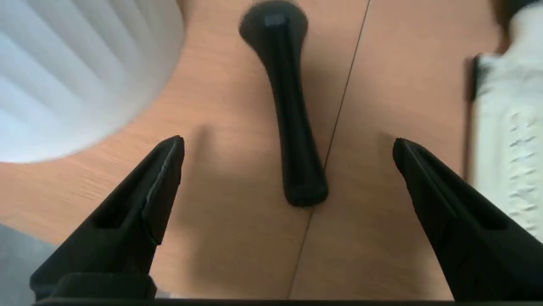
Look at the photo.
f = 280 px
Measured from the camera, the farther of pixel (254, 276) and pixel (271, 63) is pixel (271, 63).
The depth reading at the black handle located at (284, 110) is 0.156 m.
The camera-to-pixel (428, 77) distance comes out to 0.164 m.
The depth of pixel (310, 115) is 0.161 m.
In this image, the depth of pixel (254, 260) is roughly 0.129 m.
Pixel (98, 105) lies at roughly 0.162 m from the camera.
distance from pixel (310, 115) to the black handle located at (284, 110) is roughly 0.016 m
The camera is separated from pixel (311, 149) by 0.147 m.
